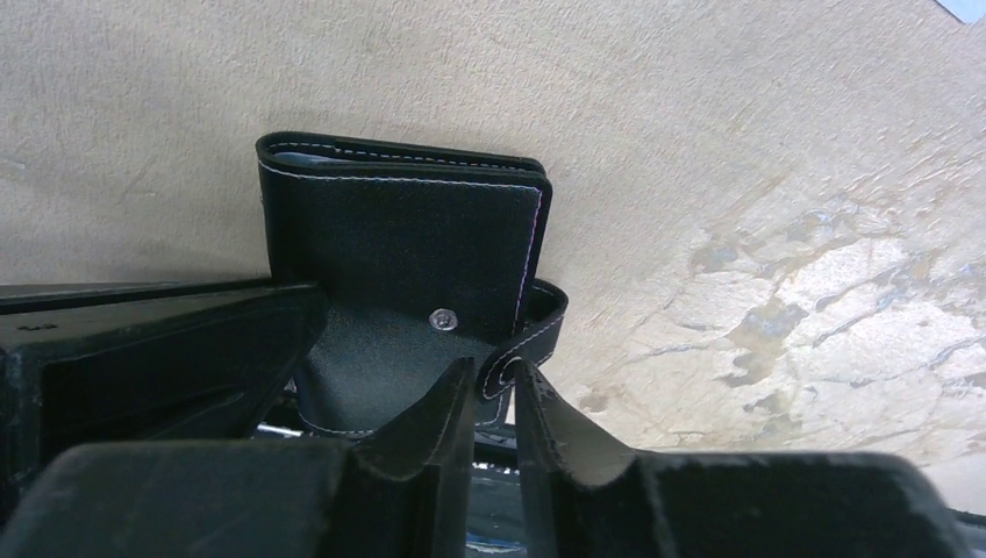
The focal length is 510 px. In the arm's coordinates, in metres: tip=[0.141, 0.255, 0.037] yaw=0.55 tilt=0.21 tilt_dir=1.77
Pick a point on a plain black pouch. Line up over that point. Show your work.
Plain black pouch: pixel (405, 223)
Going straight down, the gripper lands at: (494, 363)
Error right in the image ≈ -0.023 m
Error up in the image ≈ 0.042 m
Image right, in the arm's axes = (cos(yaw), sin(yaw)) = (cos(0.55), sin(0.55)) = (0.853, 0.523)
Image up, in the arm's axes = (-sin(yaw), cos(yaw)) = (-0.523, 0.853)
Move = error right × image right + error up × image up = -0.023 × (0.853, 0.523) + 0.042 × (-0.523, 0.853) = (-0.042, 0.024) m
Goal = tip + move = (0.141, 0.255) + (-0.042, 0.024) = (0.099, 0.279) m
Distance to move = √((-0.042)² + 0.024²) = 0.048 m
Lined up to begin with (within 0.02 m)? 0.048 ≥ 0.02, so no
